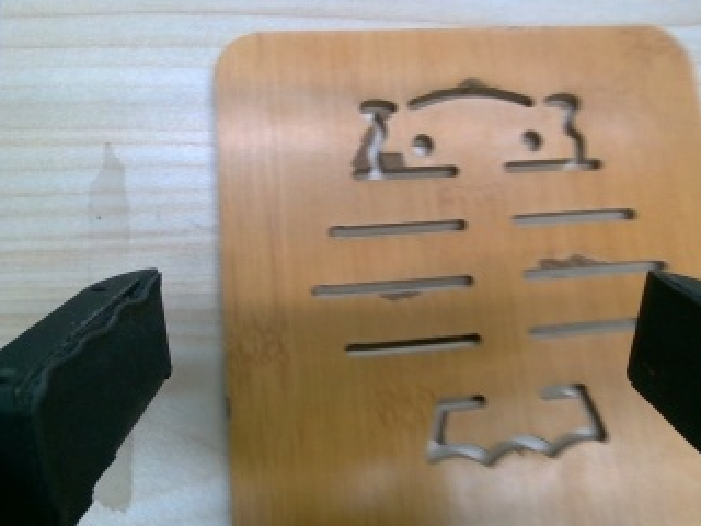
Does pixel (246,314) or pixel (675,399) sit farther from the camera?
Pixel (246,314)

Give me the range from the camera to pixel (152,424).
0.114m

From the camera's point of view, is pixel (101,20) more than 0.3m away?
No

